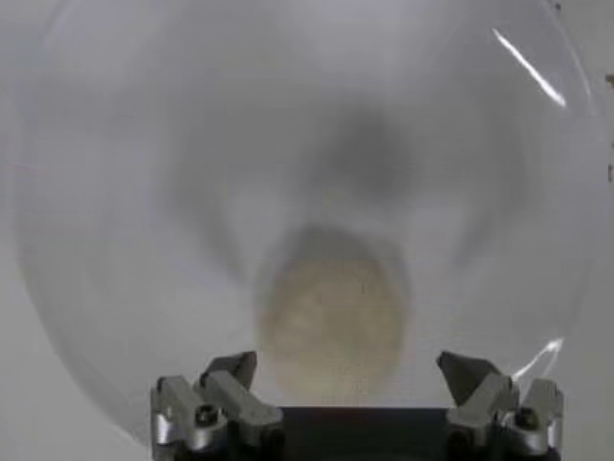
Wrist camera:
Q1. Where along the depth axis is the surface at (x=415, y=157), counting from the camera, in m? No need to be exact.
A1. 0.28 m

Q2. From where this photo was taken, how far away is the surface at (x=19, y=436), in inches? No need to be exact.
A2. 10 in

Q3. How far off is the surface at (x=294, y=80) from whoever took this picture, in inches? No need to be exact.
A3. 11 in

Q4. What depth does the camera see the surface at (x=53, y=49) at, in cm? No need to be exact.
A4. 24 cm

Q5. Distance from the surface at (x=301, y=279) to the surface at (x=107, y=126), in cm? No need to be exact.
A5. 13 cm

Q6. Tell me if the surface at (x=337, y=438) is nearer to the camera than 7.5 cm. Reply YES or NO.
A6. NO

